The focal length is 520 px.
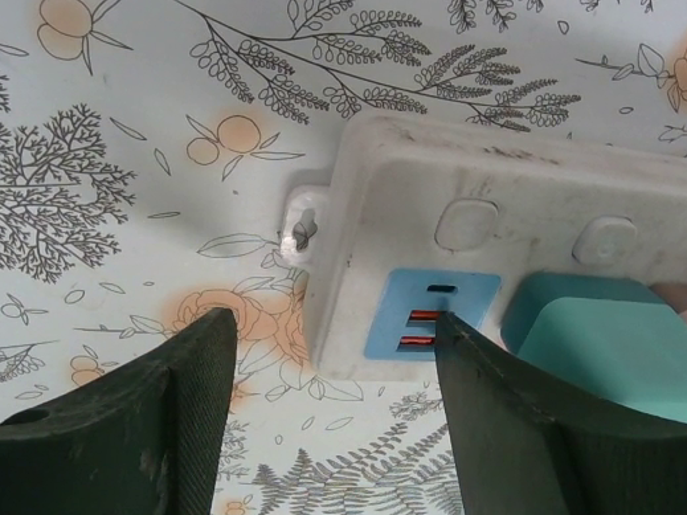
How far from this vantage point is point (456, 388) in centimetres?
12.0

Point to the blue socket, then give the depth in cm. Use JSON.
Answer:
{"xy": [408, 294], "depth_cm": 14.2}

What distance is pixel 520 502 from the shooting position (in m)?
0.078

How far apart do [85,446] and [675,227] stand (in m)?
0.152

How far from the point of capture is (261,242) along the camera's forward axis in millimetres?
162

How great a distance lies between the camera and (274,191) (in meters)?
0.152

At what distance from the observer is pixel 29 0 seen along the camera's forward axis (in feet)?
0.372

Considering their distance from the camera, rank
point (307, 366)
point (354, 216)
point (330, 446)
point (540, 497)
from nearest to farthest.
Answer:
1. point (540, 497)
2. point (354, 216)
3. point (307, 366)
4. point (330, 446)

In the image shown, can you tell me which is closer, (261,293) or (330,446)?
(261,293)

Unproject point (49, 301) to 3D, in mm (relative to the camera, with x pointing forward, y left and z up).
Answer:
(160, 93, -14)

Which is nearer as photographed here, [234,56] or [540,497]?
[540,497]

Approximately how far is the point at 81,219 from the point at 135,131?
0.106ft

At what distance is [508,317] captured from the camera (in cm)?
15.2

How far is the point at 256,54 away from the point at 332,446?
6.65 inches

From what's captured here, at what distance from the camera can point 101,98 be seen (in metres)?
0.129

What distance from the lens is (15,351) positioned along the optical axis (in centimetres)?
16.9

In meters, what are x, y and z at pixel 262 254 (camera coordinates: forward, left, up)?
(0.164, 0.026, 0.001)

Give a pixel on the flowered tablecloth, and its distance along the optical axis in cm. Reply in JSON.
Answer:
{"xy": [69, 135], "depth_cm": 13.2}

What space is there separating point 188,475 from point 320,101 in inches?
3.80
